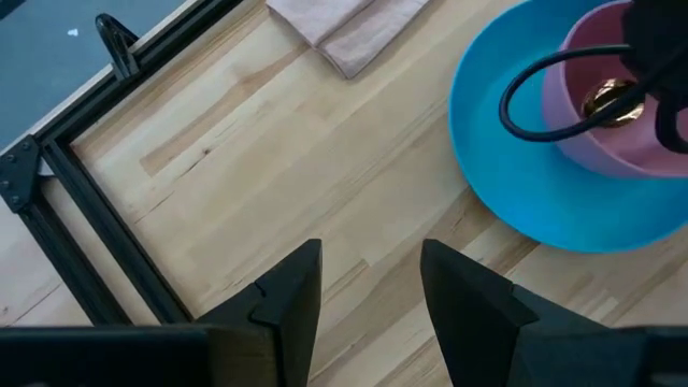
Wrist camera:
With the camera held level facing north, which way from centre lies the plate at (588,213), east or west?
East.
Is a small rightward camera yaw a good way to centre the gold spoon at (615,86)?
Yes.
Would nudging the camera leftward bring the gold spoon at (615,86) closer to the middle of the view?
No.
